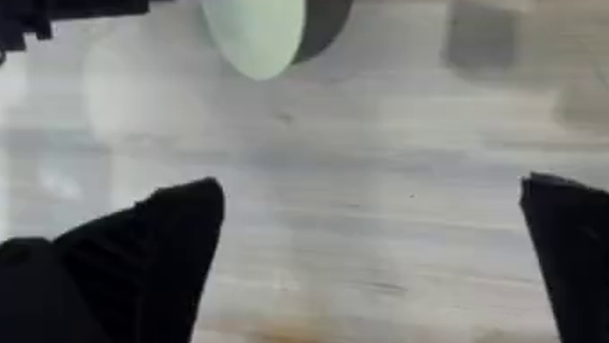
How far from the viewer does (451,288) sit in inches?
17.43

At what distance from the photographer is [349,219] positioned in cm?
45.7

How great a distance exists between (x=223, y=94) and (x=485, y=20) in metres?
0.189

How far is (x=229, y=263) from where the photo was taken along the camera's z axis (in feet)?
1.707

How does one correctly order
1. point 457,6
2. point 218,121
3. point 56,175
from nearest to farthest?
1. point 457,6
2. point 218,121
3. point 56,175

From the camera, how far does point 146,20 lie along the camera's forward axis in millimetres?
465

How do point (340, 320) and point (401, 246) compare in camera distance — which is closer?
point (401, 246)

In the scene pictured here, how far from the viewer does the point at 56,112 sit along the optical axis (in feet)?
1.758

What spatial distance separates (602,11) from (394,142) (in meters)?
0.147

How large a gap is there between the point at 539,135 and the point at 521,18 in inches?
2.74

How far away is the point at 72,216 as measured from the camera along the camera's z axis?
1.890ft

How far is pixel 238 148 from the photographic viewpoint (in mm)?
474

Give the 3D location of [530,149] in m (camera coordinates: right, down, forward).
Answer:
(0.135, -0.013, 0.381)

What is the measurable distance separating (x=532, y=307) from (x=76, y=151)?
0.367 meters

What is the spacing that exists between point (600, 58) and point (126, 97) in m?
0.331

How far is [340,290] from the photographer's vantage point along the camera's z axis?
484 mm

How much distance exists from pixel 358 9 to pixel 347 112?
0.067 m

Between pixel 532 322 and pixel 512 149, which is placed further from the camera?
pixel 532 322

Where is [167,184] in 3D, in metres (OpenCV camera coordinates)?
(-0.103, 0.009, 0.514)

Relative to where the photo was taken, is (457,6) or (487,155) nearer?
(457,6)

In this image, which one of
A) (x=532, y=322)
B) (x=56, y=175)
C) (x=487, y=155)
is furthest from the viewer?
(x=56, y=175)

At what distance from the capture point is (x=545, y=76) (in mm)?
361

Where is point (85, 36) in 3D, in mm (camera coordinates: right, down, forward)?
(-159, -99, 494)
